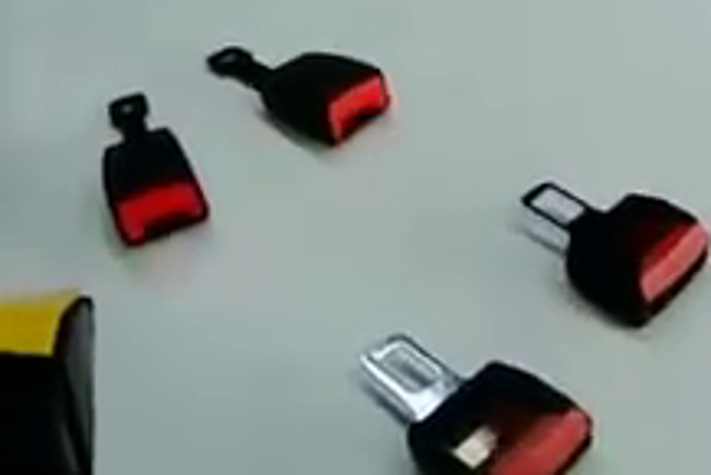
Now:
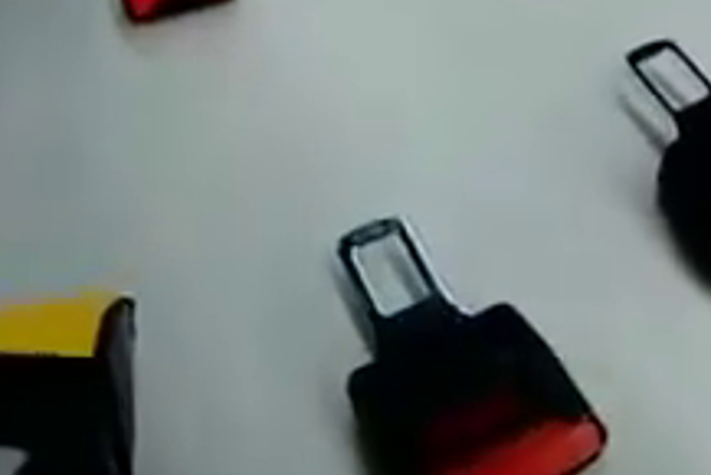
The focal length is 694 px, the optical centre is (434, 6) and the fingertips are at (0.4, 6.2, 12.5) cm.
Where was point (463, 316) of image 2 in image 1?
[466, 378]
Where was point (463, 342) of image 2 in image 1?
[476, 386]
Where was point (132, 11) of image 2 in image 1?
[127, 237]
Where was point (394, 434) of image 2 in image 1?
[449, 462]
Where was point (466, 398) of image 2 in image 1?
[491, 417]
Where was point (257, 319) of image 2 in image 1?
[313, 425]
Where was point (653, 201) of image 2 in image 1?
[565, 285]
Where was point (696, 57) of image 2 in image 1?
[570, 188]
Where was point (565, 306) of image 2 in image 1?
[529, 357]
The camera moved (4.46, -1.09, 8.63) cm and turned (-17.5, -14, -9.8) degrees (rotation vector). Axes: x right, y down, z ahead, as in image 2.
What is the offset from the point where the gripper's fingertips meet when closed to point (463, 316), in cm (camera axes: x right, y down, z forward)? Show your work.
Match in image 1: (466, 378)
Lens distortion: too large to triangulate
Depth by eye ≈ 15.9 cm
Right of the camera ≈ 0.7 cm
Down from the camera ≈ 7.6 cm
From the fingertips = (right, down, depth) - fingertips = (0.7, 7.6, 15.9) - (0.4, 6.2, 12.5) = (0.3, 1.4, 3.4) cm
Would closing now pinch that exact spot? no
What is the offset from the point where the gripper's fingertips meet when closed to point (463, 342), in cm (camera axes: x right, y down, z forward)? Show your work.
Match in image 1: (476, 386)
Lens distortion: too large to triangulate
Depth by eye ≈ 14.6 cm
Right of the camera ≈ 0.7 cm
Down from the camera ≈ 7.7 cm
From the fingertips = (right, down, depth) - fingertips = (0.7, 7.7, 14.6) - (0.4, 6.2, 12.5) = (0.3, 1.5, 2.1) cm
Would closing now pinch that exact spot? no
